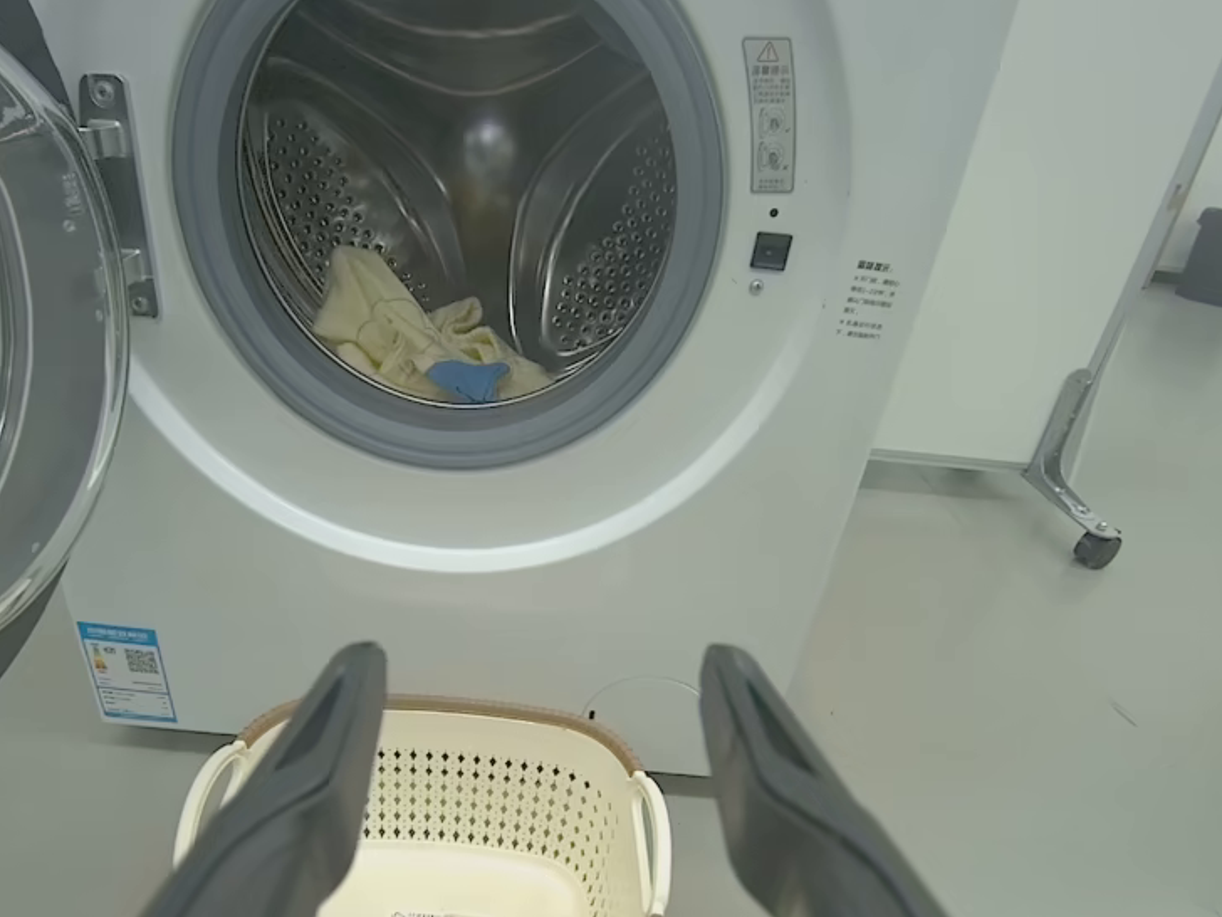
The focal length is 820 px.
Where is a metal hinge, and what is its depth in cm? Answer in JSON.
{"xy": [108, 120], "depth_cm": 46.6}
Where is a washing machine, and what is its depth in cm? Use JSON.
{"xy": [524, 158], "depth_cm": 76.7}
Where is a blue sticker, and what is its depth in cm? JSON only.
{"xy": [121, 654], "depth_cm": 68.3}
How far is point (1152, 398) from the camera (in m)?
1.937
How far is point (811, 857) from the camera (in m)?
0.072
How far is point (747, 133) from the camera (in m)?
0.466
